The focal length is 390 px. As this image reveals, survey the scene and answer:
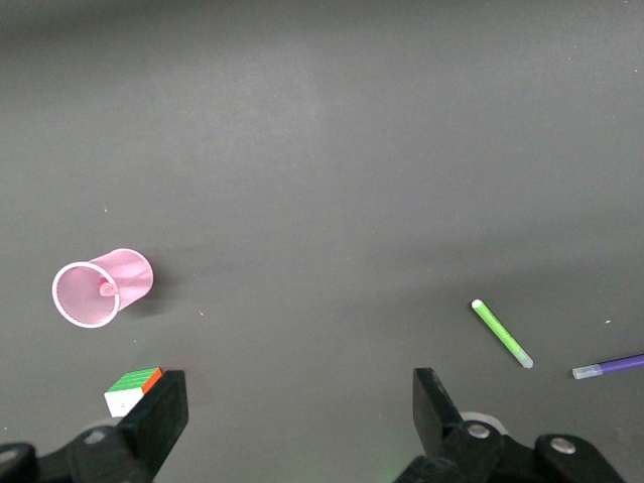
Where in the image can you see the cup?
(102,287)

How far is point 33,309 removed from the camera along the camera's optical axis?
0.623 meters

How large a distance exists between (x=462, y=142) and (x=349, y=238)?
0.199m

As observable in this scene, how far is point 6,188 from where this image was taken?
1.915 feet

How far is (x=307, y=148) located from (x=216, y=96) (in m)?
0.143

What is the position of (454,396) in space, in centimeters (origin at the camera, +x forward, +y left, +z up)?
(59.7, -20.4, -24.0)

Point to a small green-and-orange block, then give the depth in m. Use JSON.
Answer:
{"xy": [134, 387], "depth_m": 0.573}

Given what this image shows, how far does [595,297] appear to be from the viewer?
1.792 ft

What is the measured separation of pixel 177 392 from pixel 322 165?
0.431 m

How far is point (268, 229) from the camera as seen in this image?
56.5cm

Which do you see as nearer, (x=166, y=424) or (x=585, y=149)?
(x=166, y=424)

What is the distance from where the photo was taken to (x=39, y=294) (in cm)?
61.6

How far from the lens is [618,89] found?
1.606ft

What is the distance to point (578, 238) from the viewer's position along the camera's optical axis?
0.532m

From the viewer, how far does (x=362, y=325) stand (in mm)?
584

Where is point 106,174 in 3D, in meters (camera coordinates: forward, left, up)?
(0.568, 0.313, 0.097)

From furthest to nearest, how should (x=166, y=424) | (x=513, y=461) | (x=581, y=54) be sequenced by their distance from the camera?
(x=581, y=54), (x=166, y=424), (x=513, y=461)

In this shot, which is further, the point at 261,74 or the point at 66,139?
the point at 66,139

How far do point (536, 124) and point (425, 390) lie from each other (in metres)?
0.494
